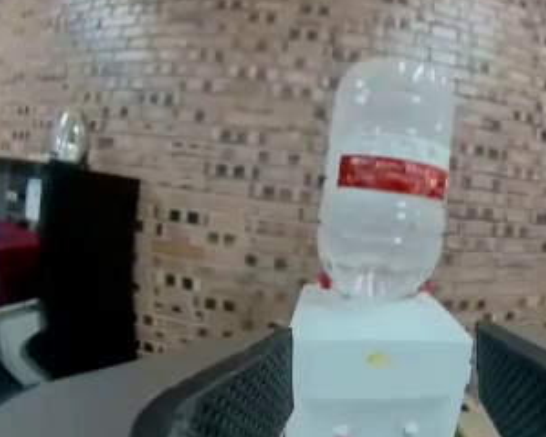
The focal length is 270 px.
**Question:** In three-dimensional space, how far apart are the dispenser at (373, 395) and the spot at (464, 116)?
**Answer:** About 97.2 centimetres

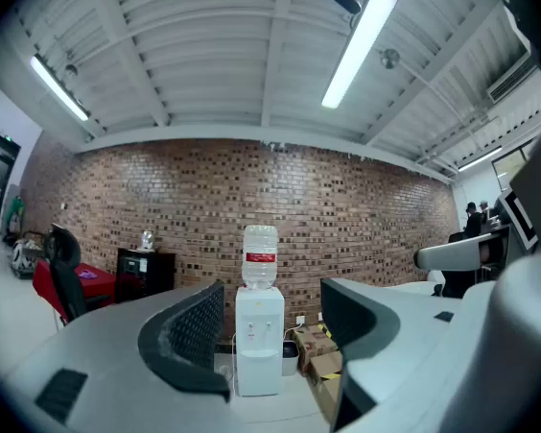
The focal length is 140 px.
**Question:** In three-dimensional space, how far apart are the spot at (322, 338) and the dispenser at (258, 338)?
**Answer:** About 71.3 centimetres

